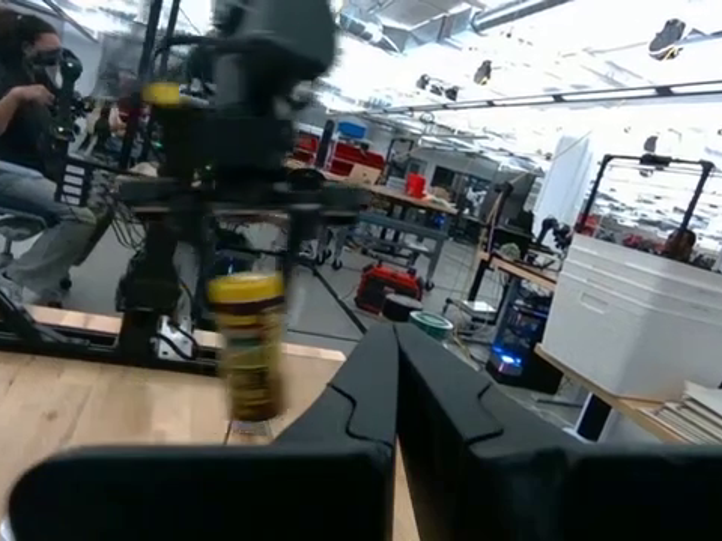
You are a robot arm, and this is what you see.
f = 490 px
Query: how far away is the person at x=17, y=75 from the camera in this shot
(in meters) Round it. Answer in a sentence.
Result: The camera is 2.2 metres from the person at x=17, y=75.
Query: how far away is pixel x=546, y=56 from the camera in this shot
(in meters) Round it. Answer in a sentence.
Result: The camera is 4.9 metres from pixel x=546, y=56.
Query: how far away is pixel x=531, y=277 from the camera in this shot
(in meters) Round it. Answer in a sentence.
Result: The camera is 3.3 metres from pixel x=531, y=277.
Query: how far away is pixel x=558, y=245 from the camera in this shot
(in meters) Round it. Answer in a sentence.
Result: The camera is 3.7 metres from pixel x=558, y=245.
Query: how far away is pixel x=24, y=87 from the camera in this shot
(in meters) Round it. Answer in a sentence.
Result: The camera is 2.1 metres from pixel x=24, y=87.
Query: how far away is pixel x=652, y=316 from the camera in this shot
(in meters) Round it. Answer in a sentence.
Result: The camera is 1.1 metres from pixel x=652, y=316.
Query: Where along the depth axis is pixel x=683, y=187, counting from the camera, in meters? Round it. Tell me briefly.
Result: 3.5 metres or so.
